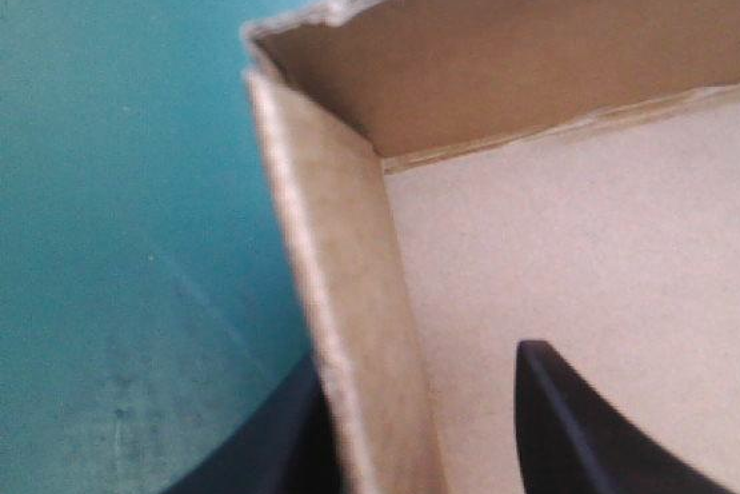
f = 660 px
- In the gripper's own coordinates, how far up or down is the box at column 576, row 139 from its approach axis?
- Shift 30 millimeters up.
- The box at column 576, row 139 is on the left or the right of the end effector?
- Right.
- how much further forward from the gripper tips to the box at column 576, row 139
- Still 69 millimeters.
